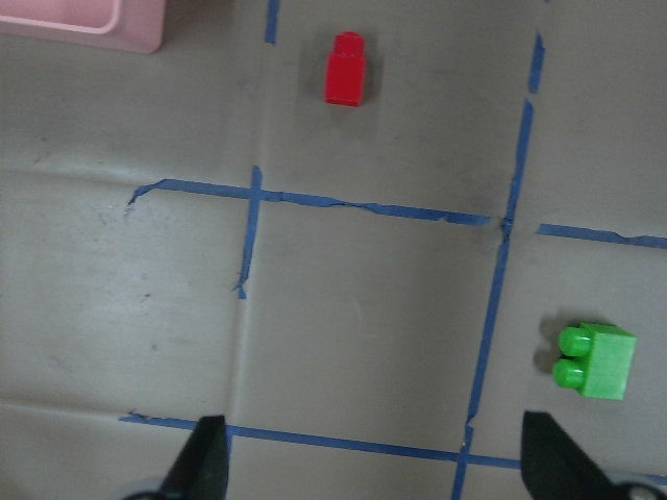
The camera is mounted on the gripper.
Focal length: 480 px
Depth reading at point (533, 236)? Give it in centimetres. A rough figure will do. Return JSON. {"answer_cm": 45}
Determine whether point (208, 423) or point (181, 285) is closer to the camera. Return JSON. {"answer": "point (208, 423)"}
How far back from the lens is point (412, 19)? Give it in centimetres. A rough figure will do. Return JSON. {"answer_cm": 43}
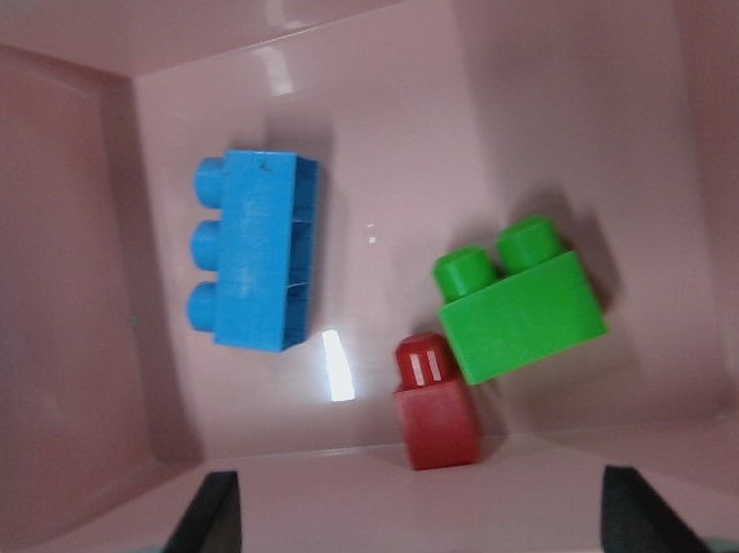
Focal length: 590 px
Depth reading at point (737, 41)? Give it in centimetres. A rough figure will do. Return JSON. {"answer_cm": 21}
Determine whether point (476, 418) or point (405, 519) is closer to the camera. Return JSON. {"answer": "point (405, 519)"}
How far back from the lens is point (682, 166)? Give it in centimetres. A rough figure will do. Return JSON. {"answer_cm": 27}
